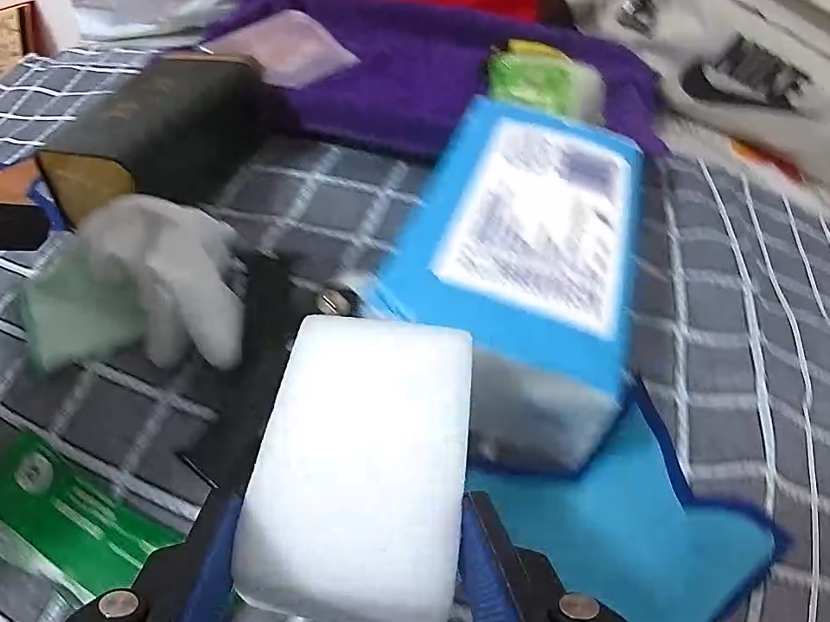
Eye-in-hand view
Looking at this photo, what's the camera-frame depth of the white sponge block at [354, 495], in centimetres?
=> 11.1 centimetres
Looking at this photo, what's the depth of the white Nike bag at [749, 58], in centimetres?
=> 28.1 centimetres
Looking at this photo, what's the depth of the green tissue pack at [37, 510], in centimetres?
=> 18.1 centimetres
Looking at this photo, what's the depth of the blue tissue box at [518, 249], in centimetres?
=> 17.9 centimetres
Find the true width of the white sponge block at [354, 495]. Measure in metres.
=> 0.046 metres
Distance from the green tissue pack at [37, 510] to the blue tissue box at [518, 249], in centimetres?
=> 20.9 centimetres
